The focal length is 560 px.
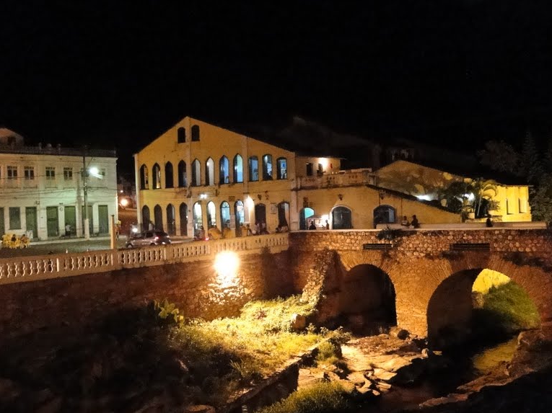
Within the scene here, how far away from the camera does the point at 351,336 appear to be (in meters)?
24.9

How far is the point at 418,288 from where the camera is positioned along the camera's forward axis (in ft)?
79.9

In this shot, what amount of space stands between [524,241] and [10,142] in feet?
101

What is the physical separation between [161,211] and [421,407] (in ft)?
90.8

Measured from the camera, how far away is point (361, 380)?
20197 mm

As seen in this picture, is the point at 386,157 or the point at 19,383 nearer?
the point at 19,383

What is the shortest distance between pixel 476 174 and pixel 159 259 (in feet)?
63.8

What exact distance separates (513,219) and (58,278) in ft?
83.0

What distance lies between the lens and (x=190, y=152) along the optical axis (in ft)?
126

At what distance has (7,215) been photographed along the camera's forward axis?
34763 mm

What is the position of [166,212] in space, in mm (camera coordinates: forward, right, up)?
(40416, -8040, -475)

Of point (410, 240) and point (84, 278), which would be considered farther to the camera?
point (410, 240)

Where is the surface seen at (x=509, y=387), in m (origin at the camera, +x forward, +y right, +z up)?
(16.26, 6.59, -5.14)

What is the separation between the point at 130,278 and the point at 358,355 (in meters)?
9.68

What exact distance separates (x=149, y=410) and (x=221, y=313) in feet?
28.9

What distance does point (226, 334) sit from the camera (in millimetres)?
21497

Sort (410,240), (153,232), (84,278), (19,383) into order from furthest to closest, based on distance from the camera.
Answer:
(153,232)
(410,240)
(84,278)
(19,383)

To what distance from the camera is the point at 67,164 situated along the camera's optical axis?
38.1 meters

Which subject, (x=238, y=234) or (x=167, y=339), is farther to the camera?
(x=238, y=234)

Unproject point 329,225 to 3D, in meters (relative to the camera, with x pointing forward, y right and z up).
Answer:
(32.76, 3.09, -1.09)

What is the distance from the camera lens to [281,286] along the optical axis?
90.2ft

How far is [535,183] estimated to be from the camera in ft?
118

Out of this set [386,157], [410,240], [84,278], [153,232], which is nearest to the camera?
[84,278]
